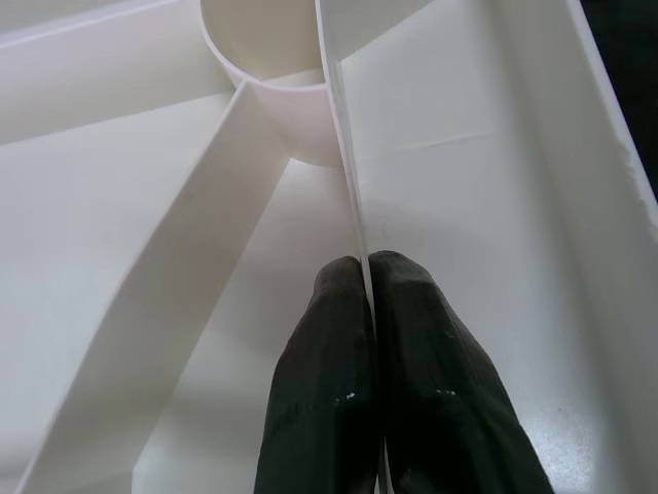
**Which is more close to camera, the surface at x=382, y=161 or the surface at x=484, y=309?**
The surface at x=484, y=309

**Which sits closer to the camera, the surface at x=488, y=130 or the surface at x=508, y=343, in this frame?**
The surface at x=508, y=343

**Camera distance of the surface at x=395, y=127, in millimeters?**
135 mm

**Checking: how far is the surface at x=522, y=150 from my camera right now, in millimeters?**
125 mm

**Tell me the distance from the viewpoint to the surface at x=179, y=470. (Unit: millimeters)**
116 mm

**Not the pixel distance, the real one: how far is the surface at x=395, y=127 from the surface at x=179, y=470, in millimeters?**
121 mm

